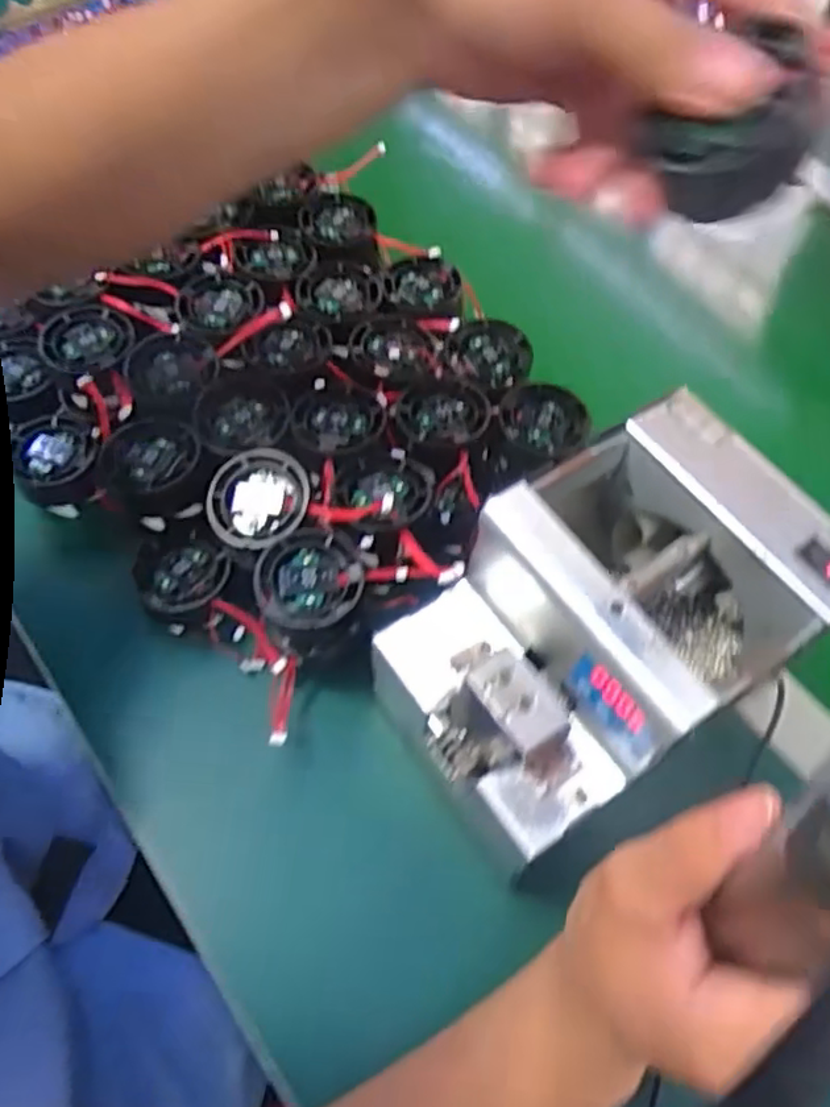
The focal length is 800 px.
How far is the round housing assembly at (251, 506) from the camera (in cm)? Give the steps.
Endpoints: (205, 499), (310, 499)
True size ≈ 5.4 cm
Size in pixels = 310 - 205 = 105 px
Depth = focal length · true size / size in pixels = 800 · 5.4 / 105 = 41.1 cm
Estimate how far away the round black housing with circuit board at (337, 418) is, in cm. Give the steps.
Endpoints: (290, 422), (385, 422)
True size ≈ 5.3 cm
Size in pixels = 385 - 290 = 95 px
Depth = focal length · true size / size in pixels = 800 · 5.3 / 95 = 44.6 cm
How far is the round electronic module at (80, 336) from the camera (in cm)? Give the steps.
Endpoints: (38, 341), (135, 341)
True size ≈ 5.7 cm
Size in pixels = 135 - 38 = 97 px
Depth = focal length · true size / size in pixels = 800 · 5.7 / 97 = 47.0 cm
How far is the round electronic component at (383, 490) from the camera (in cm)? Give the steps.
Endpoints: (337, 493), (433, 493)
True size ≈ 5.1 cm
Size in pixels = 433 - 337 = 96 px
Depth = focal length · true size / size in pixels = 800 · 5.1 / 96 = 42.5 cm
